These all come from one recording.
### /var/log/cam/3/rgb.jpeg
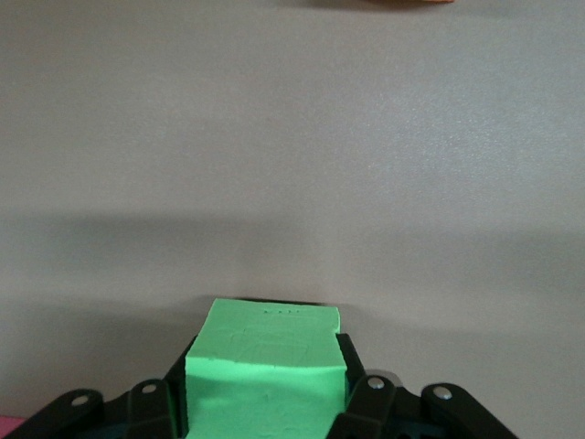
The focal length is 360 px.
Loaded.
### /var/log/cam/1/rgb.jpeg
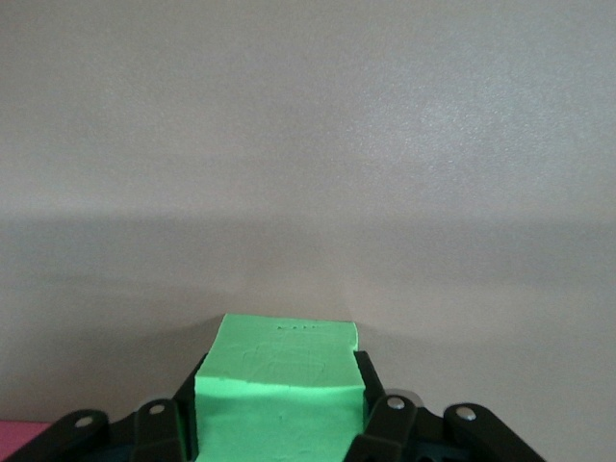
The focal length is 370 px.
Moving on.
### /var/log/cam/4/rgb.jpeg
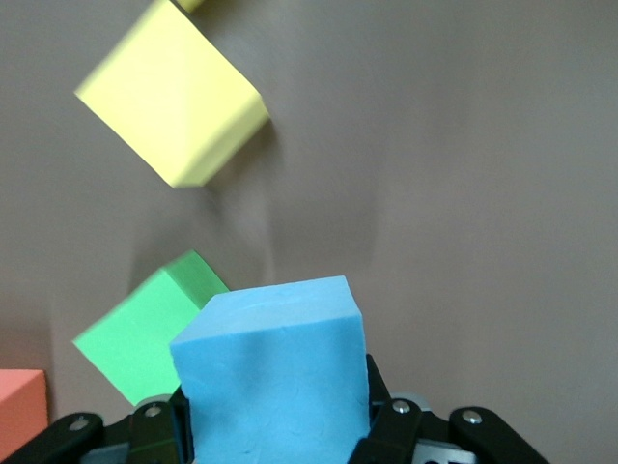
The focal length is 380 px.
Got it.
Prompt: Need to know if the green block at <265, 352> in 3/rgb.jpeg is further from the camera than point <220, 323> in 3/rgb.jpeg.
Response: no

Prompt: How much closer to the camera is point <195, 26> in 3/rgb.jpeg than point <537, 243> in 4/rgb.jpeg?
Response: 0.074 metres

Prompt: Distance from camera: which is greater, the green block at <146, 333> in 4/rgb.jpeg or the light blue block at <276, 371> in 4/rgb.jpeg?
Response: the green block

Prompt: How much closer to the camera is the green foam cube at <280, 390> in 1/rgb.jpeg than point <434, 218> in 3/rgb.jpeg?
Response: 0.067 metres

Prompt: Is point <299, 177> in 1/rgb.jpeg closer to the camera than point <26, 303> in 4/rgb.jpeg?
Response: yes

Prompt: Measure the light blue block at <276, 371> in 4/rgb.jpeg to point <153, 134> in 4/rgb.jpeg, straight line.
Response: roughly 0.126 metres

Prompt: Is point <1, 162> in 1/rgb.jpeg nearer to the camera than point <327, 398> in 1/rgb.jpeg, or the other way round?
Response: point <327, 398> in 1/rgb.jpeg

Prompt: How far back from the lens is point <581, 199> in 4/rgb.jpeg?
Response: roughly 0.249 metres

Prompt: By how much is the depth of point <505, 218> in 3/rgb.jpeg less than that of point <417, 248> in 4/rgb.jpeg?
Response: 0.064 metres

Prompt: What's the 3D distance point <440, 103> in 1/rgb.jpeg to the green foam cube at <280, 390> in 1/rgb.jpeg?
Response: roughly 0.136 metres

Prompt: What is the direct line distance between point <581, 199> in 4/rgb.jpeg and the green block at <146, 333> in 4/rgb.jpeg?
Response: roughly 0.283 metres

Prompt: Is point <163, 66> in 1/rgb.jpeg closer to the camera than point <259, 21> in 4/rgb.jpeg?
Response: yes

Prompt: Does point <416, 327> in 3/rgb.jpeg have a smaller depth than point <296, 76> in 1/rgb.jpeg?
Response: no

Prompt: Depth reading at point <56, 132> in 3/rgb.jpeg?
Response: roughly 0.184 metres

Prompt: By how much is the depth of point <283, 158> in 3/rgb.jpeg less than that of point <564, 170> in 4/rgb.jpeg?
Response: 0.062 metres

